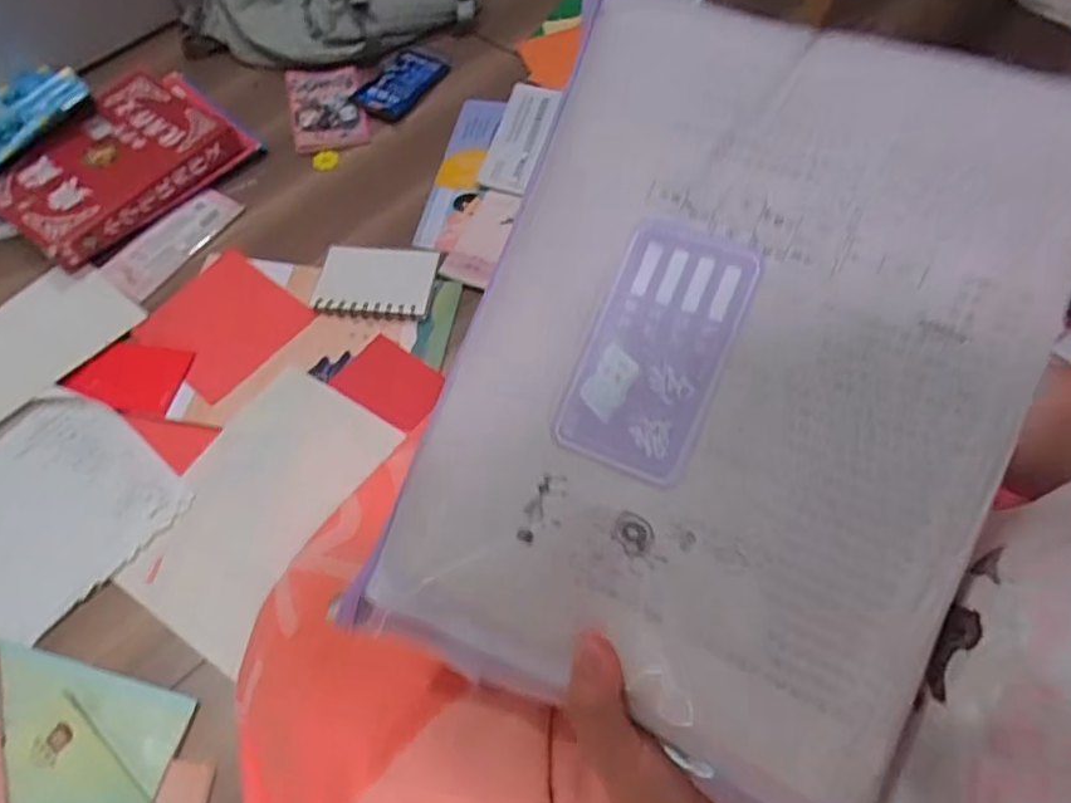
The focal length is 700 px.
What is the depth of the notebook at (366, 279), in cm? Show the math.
Edges: (318, 276), (433, 284)
True span ≈ 12.5 cm
Span in pixels = √((433 - 318)² + (284 - 276)²) = 115 px
Distance from the camera = focal length × true span / span in pixels = 700 × 12.5 / 115 = 76.1 cm
